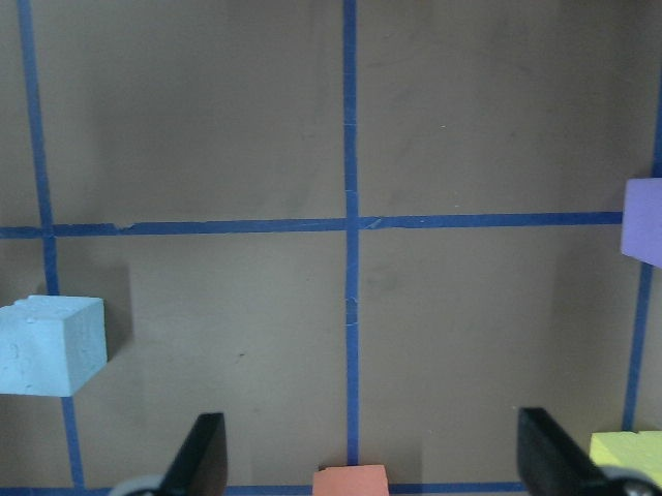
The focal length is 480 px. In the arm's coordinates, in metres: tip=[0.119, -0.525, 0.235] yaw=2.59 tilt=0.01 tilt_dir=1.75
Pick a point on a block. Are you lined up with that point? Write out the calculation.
Block: at (52, 335)
Spot straight below the gripper: (346, 285)
Offset right in the image ≈ -0.212 m
Offset up in the image ≈ -0.020 m
Image right, in the arm's axes = (cos(yaw), sin(yaw)) = (cos(2.59), sin(2.59)) = (-0.852, 0.524)
Image up, in the arm's axes = (-sin(yaw), cos(yaw)) = (-0.524, -0.852)
Move = offset right × image right + offset up × image up = -0.212 × (-0.852, 0.524) + (-0.020) × (-0.524, -0.852) = (0.191, -0.094) m
Target = tip + move = (0.119, -0.525) + (0.191, -0.094) = (0.310, -0.619) m
Length of the move = √(0.191² + (-0.094)²) = 0.213 m
Lined up (within 0.02 m)? 0.213 ≥ 0.02, so no
